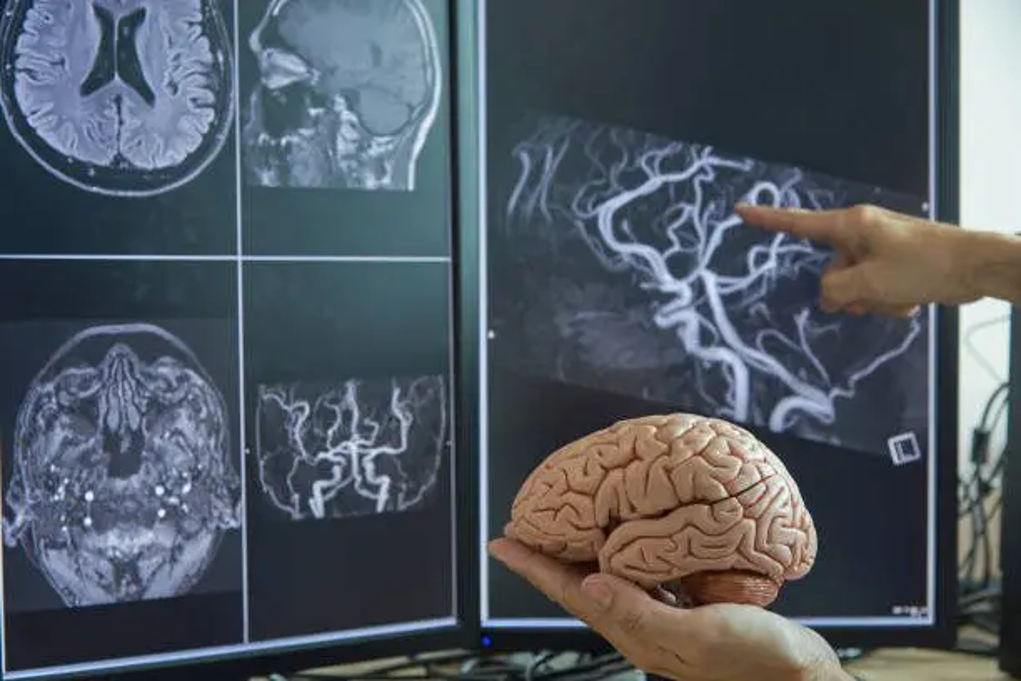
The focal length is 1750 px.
Q: Give me the depth of the brain model @ (673, 508). Report lengths in centimeters.
A: approximately 95.0 centimeters
Q: Estimate how far from the lens pixel (204, 202) is. Report lengths in centimeters.
A: approximately 111.6 centimeters
Q: Kindly provide the distance between the brain model @ (673, 508) and pixel (891, 97). Report lengths in centimeters.
A: approximately 41.1 centimeters
